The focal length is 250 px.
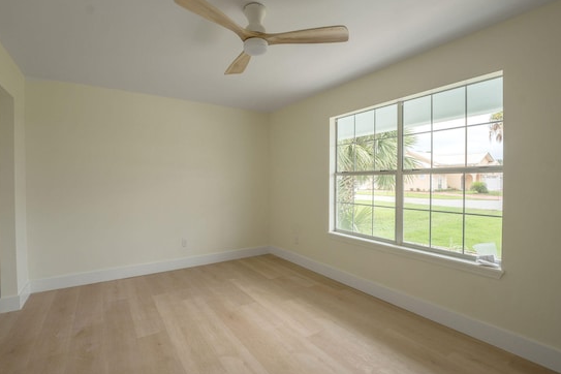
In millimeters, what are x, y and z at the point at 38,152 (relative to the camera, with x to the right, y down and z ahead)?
(-2970, -427, 3041)

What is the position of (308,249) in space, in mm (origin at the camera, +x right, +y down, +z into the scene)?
(429, 971, 3991)

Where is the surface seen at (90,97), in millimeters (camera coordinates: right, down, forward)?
(-2514, -1183, 3287)

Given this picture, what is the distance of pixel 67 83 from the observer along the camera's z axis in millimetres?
3163

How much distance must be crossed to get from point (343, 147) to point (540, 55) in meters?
2.02

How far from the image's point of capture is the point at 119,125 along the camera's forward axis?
348 cm

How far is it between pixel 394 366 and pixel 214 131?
3.79m

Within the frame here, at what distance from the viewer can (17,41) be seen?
7.23ft

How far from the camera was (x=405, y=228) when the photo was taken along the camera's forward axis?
285 centimetres

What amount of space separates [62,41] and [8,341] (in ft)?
8.60

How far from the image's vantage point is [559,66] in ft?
6.04

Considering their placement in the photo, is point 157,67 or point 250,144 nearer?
point 157,67

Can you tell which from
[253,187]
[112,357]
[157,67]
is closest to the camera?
[112,357]

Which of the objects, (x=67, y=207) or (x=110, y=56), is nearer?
(x=110, y=56)

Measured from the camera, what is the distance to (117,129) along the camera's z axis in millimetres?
3474

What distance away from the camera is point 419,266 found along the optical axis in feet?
8.56

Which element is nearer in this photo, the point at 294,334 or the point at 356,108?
the point at 294,334

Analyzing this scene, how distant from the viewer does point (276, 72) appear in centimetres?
296

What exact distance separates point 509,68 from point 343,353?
102 inches

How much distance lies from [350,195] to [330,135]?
0.89 metres

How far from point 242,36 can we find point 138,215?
117 inches

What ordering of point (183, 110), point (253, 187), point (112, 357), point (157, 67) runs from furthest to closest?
1. point (253, 187)
2. point (183, 110)
3. point (157, 67)
4. point (112, 357)

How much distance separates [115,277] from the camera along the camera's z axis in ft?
11.4
